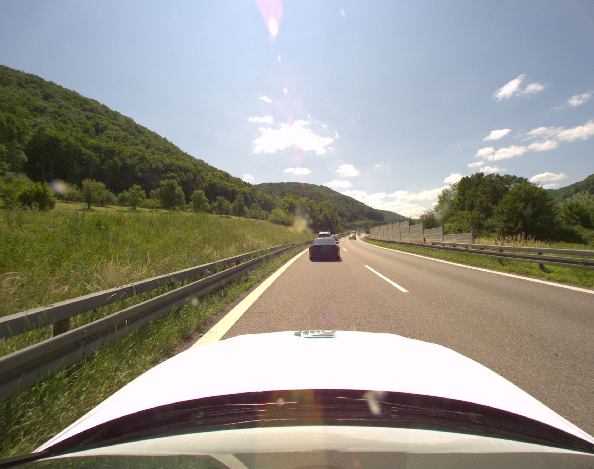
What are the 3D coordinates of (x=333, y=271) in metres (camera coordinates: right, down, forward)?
(1.53, 1.52, 10.55)

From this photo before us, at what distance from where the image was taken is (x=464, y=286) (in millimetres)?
6975

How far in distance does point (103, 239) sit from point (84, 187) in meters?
85.7

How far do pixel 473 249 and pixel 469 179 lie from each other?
62.1 m

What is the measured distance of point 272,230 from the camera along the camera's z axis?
39938 millimetres

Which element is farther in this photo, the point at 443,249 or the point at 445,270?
the point at 443,249

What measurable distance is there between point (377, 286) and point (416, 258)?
936cm

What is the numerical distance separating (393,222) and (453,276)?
28.6 metres

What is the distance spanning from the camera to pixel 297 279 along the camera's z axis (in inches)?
347

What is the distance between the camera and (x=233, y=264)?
8.34 m

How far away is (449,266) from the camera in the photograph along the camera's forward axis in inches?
448

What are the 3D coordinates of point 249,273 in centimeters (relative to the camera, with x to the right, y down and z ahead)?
(-155, 128, 853)

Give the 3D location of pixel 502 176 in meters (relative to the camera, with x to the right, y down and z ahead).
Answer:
(47.09, -13.07, 55.81)

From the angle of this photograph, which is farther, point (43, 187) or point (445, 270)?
point (43, 187)

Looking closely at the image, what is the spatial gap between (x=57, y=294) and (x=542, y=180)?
57.4 metres

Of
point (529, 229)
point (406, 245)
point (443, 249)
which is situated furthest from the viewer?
point (529, 229)

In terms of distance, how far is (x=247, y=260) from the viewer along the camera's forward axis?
9.29 m

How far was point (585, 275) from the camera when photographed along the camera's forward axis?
733 cm

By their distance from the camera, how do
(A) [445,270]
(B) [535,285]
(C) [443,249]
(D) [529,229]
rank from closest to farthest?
(B) [535,285], (A) [445,270], (C) [443,249], (D) [529,229]

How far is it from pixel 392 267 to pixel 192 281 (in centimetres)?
890

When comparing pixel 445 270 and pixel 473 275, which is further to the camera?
pixel 445 270

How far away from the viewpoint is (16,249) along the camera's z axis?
7.20m

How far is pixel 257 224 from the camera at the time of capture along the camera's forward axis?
41.6m
